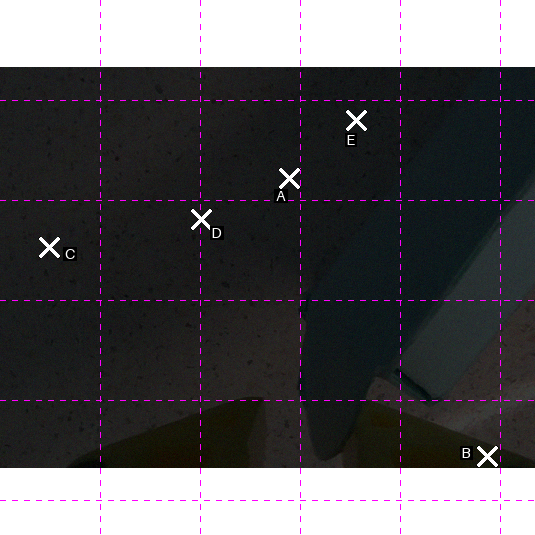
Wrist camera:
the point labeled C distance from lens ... 22.8 cm
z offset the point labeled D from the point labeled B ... 15.2 cm
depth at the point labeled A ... 20.8 cm
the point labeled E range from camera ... 20.3 cm
